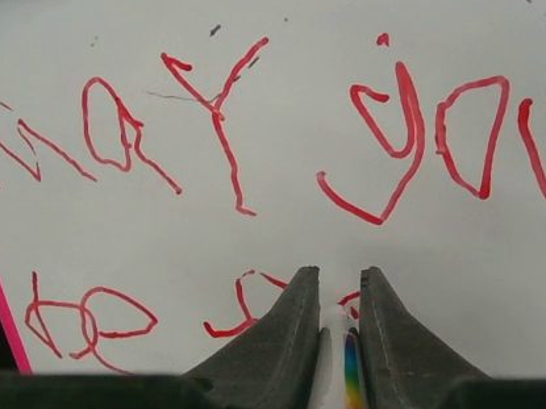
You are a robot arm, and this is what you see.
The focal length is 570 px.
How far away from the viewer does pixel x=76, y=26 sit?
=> 17.6 cm
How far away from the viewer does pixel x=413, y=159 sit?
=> 15.9 cm
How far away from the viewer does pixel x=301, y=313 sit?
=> 10.7 cm
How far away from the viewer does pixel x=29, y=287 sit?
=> 23.5 cm
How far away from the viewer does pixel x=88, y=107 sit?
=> 18.8 cm
